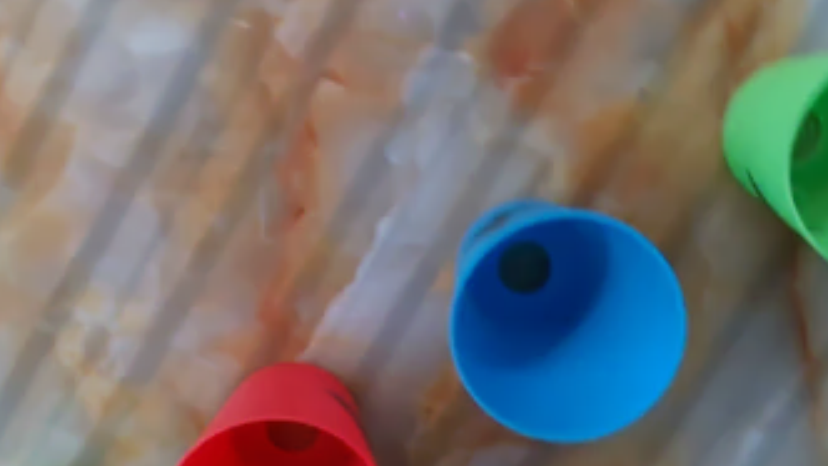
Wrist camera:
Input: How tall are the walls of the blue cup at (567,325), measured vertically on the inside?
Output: Around 9.2 centimetres.
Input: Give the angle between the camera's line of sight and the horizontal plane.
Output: Around 79°.
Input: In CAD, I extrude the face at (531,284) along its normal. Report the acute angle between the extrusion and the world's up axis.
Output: Around 3°.
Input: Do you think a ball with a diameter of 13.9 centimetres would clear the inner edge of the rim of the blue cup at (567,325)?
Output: No.
